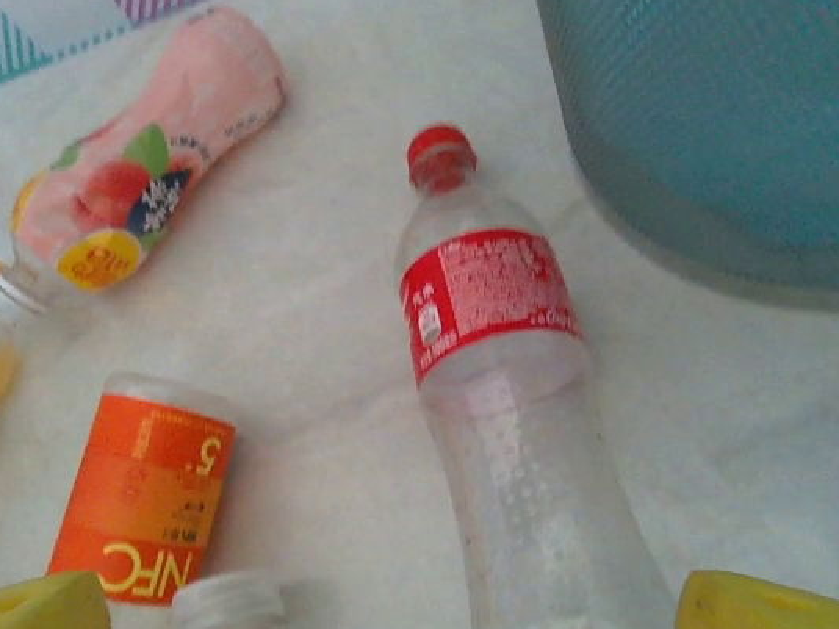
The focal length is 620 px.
If you covered the half of the photo that doesn't show the orange NFC bottle located at (147,496), which half would stay visible, left or right?
left
Turning the picture 90 degrees clockwise into portrait, which half would hold the orange NFC bottle located at (147,496), the bottom or top?
top
If the robot kept only the right half of the image, would the part of the bin located at (734,136) still be visible?
yes
